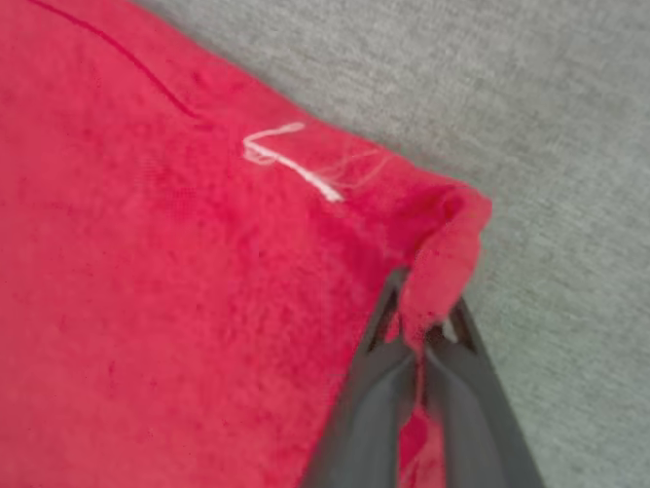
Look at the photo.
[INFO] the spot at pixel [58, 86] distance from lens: 0.126 metres
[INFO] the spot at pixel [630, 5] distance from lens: 0.099 metres
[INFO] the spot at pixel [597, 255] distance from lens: 0.108 metres
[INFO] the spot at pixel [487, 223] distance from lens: 0.112 metres
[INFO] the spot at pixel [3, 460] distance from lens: 0.148 metres
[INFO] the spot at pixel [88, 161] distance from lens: 0.128 metres
